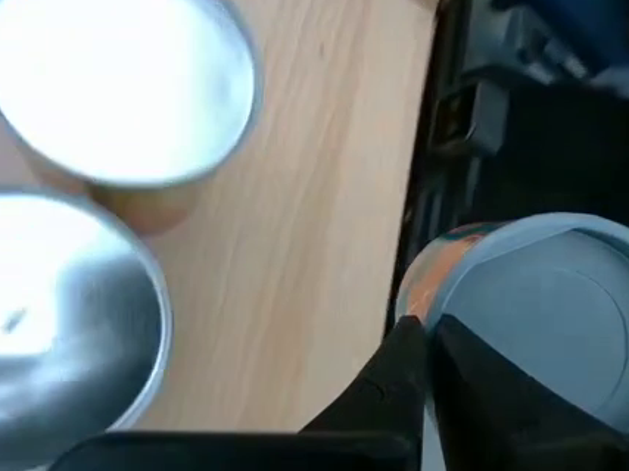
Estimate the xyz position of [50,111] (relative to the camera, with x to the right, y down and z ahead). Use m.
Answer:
(-0.063, -0.030, 0.125)

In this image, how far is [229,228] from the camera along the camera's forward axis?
23.1 cm

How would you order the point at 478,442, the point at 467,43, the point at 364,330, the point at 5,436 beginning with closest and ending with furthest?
the point at 478,442
the point at 5,436
the point at 364,330
the point at 467,43

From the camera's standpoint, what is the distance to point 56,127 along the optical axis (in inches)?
4.91

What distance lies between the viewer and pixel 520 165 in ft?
1.616

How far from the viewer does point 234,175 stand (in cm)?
23.6

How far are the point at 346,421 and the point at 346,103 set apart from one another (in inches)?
8.90

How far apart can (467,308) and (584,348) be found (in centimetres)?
3.3

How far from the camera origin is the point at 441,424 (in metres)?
0.087

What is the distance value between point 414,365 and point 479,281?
0.155ft

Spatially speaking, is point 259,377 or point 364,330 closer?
point 259,377

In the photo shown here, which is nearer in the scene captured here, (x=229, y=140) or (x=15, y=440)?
(x=15, y=440)

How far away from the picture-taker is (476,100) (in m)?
0.290

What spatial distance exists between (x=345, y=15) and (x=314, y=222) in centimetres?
12.2

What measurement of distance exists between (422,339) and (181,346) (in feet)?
0.501

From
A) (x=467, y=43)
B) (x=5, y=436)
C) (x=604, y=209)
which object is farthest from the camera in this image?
(x=604, y=209)

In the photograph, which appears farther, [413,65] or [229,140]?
[413,65]

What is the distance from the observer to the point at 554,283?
0.374 ft

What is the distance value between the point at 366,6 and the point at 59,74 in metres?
0.200

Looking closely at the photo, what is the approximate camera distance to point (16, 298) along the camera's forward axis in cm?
11.6

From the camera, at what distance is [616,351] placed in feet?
0.373

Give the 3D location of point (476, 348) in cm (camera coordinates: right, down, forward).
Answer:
(2.9, 2.0, 8.3)

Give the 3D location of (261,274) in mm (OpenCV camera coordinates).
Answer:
(-24, 19, 233)
